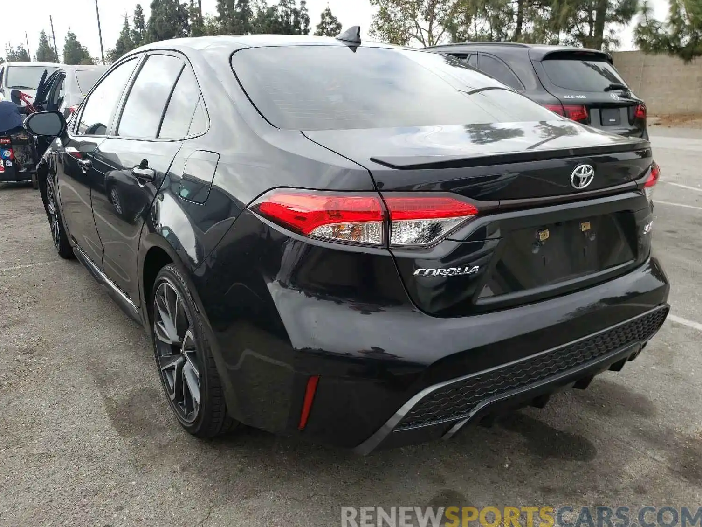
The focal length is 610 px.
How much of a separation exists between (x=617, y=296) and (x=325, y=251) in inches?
44.4

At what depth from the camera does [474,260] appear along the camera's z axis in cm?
183

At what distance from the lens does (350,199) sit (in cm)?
177

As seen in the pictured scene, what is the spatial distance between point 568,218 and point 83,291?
12.1ft

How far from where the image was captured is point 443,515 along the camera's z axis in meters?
2.16

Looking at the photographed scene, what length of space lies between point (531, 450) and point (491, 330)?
0.91 m

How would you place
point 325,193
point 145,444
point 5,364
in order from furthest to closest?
point 5,364 > point 145,444 > point 325,193

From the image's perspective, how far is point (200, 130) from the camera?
7.86ft

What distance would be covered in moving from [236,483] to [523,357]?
1187mm

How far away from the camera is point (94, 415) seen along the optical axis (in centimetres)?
279

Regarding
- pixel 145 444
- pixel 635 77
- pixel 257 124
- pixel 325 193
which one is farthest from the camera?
pixel 635 77

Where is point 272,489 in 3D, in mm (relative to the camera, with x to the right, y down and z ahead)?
(-296, 851, 2281)

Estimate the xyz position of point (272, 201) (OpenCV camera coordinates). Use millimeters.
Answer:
(-244, -192, 1890)

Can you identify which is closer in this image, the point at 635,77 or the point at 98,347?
the point at 98,347

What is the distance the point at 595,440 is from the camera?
8.48ft

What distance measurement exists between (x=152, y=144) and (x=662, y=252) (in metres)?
4.47

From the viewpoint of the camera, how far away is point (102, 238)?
331 centimetres

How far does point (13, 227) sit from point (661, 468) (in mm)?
6560

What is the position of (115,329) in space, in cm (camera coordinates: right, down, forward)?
(-146, 41, 377)

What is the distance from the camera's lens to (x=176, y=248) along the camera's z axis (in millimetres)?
2298

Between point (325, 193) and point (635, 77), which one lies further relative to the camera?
point (635, 77)

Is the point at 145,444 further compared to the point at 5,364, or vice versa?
the point at 5,364

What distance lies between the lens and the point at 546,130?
229cm
